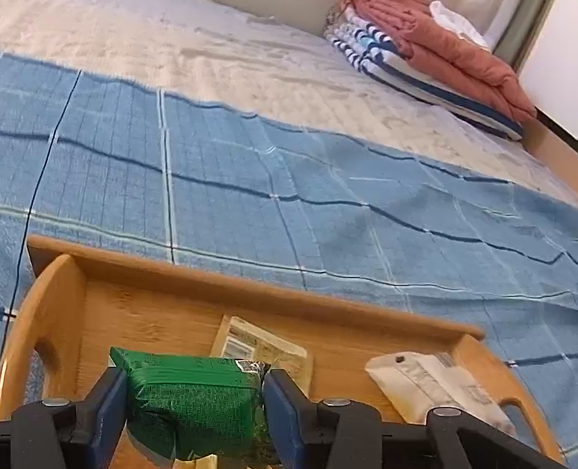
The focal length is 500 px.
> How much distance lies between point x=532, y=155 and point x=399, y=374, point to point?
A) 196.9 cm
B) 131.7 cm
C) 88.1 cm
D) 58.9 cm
B
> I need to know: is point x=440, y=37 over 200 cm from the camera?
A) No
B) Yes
A
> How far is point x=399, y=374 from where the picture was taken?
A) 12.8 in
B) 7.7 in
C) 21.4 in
A
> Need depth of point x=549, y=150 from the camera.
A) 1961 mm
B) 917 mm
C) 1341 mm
C
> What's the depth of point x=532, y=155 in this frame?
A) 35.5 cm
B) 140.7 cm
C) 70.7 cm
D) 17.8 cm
B
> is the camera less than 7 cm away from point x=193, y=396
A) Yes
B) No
B
